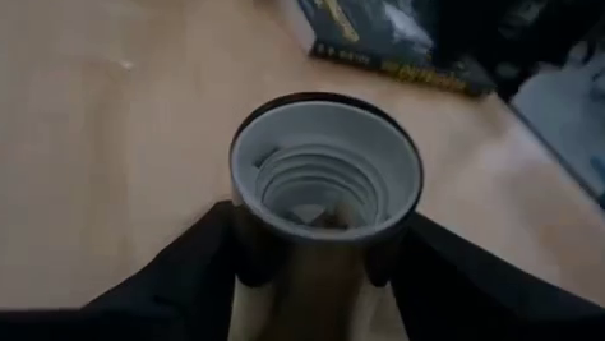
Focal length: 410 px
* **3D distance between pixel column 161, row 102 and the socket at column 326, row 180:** 12 cm.
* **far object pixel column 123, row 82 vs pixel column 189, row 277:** Pixel column 123, row 82.
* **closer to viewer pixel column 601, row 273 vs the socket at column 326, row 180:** The socket at column 326, row 180.
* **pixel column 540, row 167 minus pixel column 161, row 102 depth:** 14 cm.
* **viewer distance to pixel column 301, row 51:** 28 cm.
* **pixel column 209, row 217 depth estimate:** 9 cm.
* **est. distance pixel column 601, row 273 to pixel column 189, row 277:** 30 cm.
